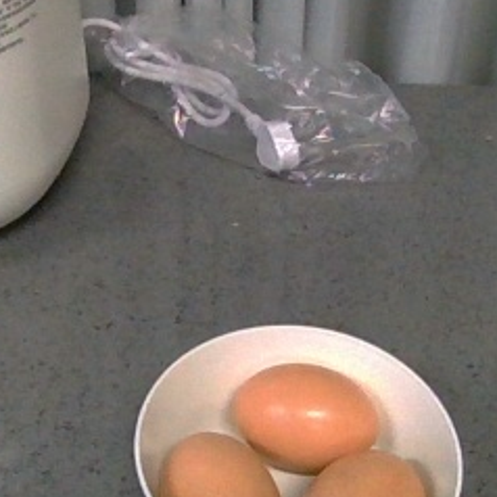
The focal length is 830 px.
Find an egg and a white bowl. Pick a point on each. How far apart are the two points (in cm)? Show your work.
Egg: pixel (303, 414), depth ≈ 32.2 cm
White bowl: pixel (188, 399), depth ≈ 33.5 cm
Offset in the image plane ≈ 4.5 cm
Depth offset = 33.5 - 32.2 = 1.3 cm
Total distance = sqrt(offset in the image plane^2 + depth offset^2) = sqrt(4.5^2 + 1.3^2) = 4.7 cm
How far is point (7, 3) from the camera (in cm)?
40.7
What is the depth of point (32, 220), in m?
0.502
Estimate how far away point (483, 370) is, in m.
0.398
